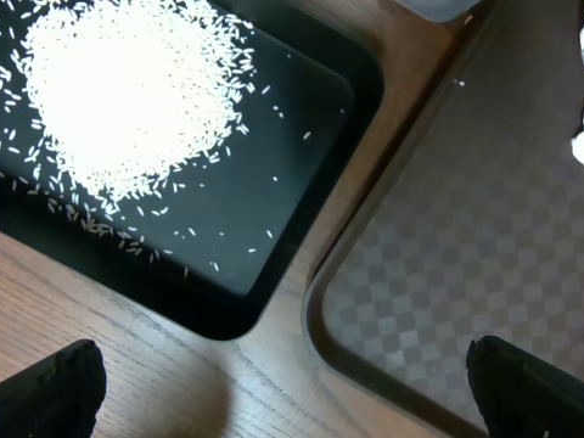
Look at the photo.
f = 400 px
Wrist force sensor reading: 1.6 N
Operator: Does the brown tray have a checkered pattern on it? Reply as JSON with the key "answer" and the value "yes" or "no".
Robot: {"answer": "yes"}
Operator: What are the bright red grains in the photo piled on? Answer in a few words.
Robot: The grains are white, not red; they're on a black tray.
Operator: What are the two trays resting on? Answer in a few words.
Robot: A wooden surface
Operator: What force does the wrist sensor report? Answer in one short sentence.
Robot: The wrist force sensor reports 1.6 N.
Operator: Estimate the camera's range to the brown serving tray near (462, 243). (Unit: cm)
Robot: About 26.2 centimetres
